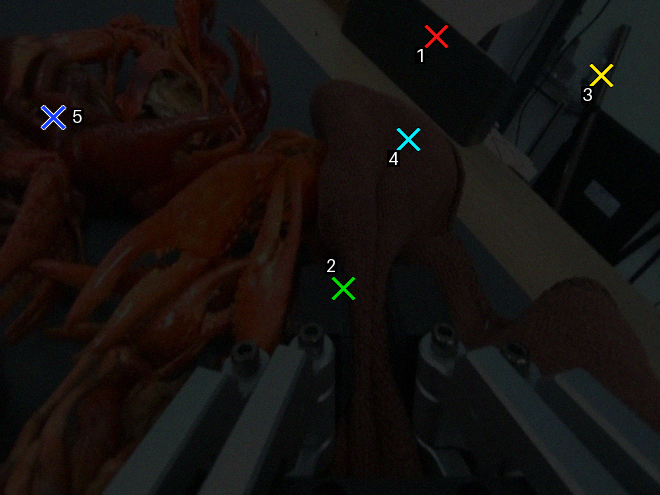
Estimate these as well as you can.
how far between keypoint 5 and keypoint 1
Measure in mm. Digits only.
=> 415
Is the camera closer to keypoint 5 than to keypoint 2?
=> No.
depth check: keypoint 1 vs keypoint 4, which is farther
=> keypoint 1
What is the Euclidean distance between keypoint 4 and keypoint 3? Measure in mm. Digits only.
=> 2483
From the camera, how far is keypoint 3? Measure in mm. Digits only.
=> 1947
